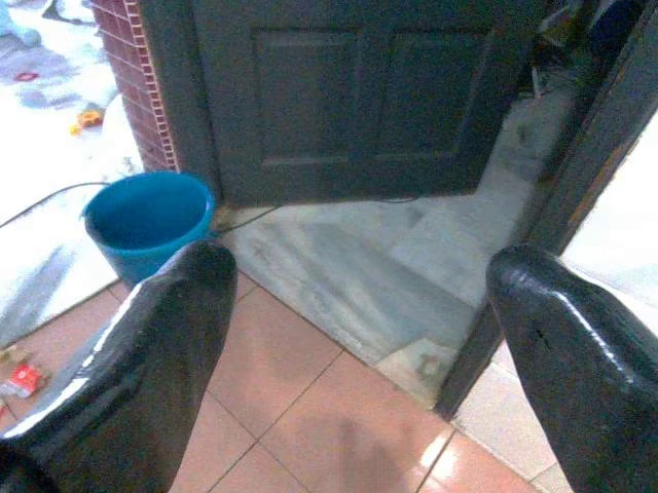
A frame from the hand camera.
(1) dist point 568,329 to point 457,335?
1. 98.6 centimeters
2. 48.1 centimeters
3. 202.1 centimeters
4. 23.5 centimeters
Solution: 1.
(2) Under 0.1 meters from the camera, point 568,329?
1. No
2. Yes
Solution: 2.
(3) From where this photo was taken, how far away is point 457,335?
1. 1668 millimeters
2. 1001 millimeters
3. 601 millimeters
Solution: 2.
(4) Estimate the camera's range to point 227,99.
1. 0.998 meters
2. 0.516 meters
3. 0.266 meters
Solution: 1.
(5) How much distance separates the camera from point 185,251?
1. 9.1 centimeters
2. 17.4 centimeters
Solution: 1.
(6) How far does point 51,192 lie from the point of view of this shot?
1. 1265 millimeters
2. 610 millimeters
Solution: 1.
